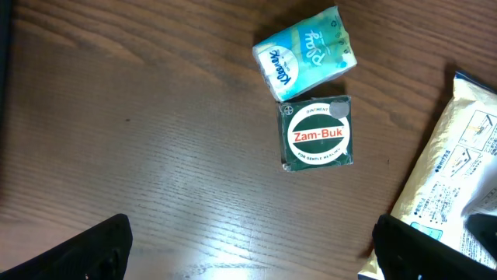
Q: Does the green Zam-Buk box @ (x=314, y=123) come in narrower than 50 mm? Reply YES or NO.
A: NO
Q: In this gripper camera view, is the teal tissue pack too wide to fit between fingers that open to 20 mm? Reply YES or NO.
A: YES
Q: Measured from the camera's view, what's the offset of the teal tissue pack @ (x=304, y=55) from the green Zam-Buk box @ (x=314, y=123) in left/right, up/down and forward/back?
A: left by 13 mm, up by 53 mm, back by 20 mm
